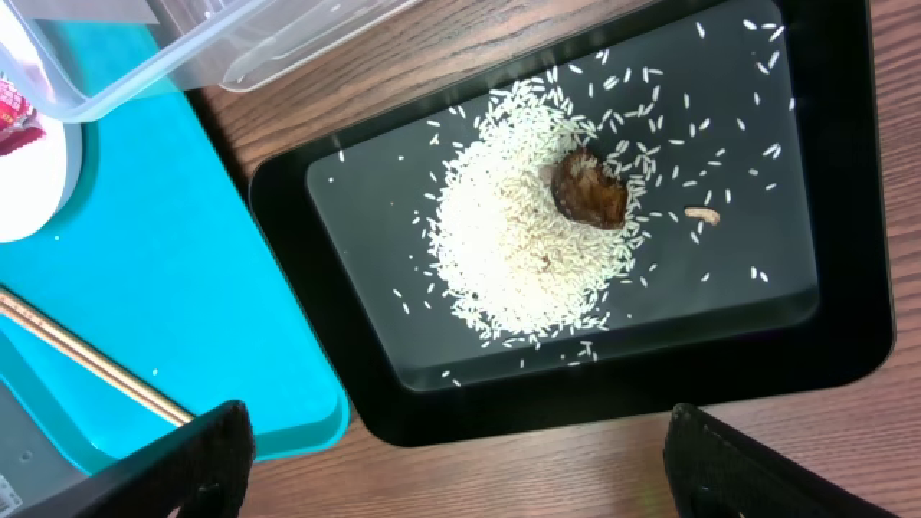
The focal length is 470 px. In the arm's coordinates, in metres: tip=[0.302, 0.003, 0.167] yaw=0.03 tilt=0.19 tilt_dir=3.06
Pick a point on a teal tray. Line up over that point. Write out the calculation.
Teal tray: at (146, 268)
Spot straight below the gripper: (517, 199)
Offset right in the image ≈ -0.254 m
Offset up in the image ≈ -0.067 m
Image right, in the arm's axes = (cos(yaw), sin(yaw)) = (cos(0.03), sin(0.03)) = (1.000, 0.030)
Image up, in the arm's axes = (-sin(yaw), cos(yaw)) = (-0.030, 1.000)
Move = offset right · image right + offset up · image up = -0.254 · (1.000, 0.030) + (-0.067) · (-0.030, 1.000) = (-0.252, -0.075) m
Target = tip + move = (0.302, 0.003) + (-0.252, -0.075) = (0.050, -0.072) m
Length of the move = √((-0.252)² + (-0.075)²) = 0.263 m
Lined up already (within 0.02 m)? 0.263 ≥ 0.02, so no
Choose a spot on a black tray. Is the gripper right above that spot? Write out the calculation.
Black tray: at (730, 338)
Spot straight below the gripper: (517, 199)
Offset right in the image ≈ 0.121 m
Offset up in the image ≈ -0.072 m
Image right, in the arm's axes = (cos(yaw), sin(yaw)) = (cos(0.03), sin(0.03)) = (1.000, 0.030)
Image up, in the arm's axes = (-sin(yaw), cos(yaw)) = (-0.030, 1.000)
Move = offset right · image right + offset up · image up = 0.121 · (1.000, 0.030) + (-0.072) · (-0.030, 1.000) = (0.123, -0.068) m
Target = tip + move = (0.302, 0.003) + (0.123, -0.068) = (0.425, -0.065) m
Length of the move = √(0.123² + (-0.068)²) = 0.141 m
Lined up (within 0.02 m)? 0.141 ≥ 0.02, so no
